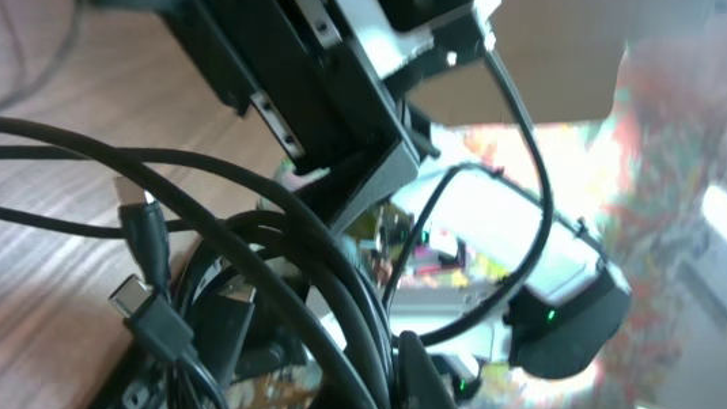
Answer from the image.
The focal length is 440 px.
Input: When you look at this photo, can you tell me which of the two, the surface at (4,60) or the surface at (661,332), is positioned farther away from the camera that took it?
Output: surface at (661,332)
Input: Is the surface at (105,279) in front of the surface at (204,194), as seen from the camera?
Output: Yes
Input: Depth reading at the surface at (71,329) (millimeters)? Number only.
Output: 366
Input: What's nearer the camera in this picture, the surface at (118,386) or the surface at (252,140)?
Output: surface at (118,386)
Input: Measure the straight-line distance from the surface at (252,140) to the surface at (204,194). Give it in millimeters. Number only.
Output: 185
